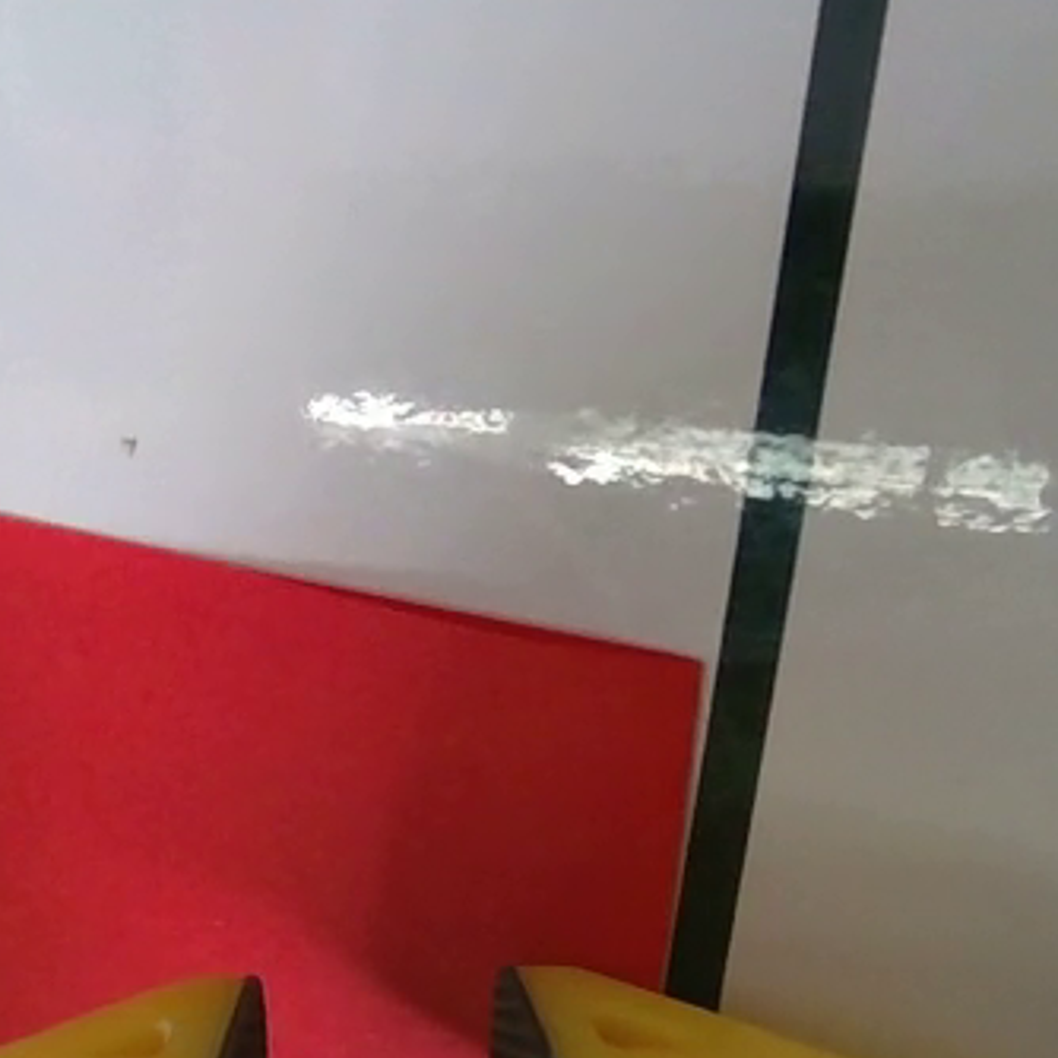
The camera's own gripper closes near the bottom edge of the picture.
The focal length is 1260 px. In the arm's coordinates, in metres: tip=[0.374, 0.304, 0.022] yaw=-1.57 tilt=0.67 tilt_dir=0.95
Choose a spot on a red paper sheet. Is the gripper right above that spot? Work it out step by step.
Red paper sheet: at (134, 768)
Where the gripper would land: (437, 994)
Error right in the image ~ -0.031 m
Error up in the image ~ 0.015 m
Image right, in the arm's axes = (cos(yaw), sin(yaw)) = (cos(-1.57), sin(-1.57)) = (0.001, -1.000)
Image up, in the arm's axes = (-sin(yaw), cos(yaw)) = (1.000, 0.001)
Move = error right * image right + error up * image up = -0.031 * (0.001, -1.000) + 0.015 * (1.000, 0.001) = (0.015, 0.031) m
Goal = tip + move = (0.374, 0.304) + (0.015, 0.031) = (0.389, 0.335) m
Length of the move = sqrt(0.015**2 + 0.031**2) = 0.034 m
Lined up (within 0.02 m)? 0.034 >= 0.02, so no
